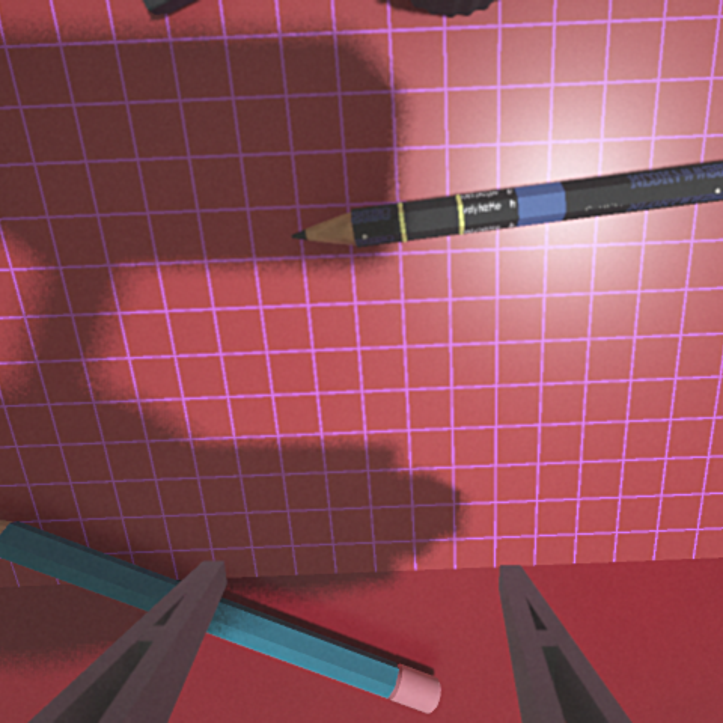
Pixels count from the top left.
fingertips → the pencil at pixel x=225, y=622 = 2.1 inches
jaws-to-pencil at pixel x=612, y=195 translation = 1.9 inches to the right / 2.8 inches up / 0.8 inches forward
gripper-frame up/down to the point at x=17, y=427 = 0.7 inches up
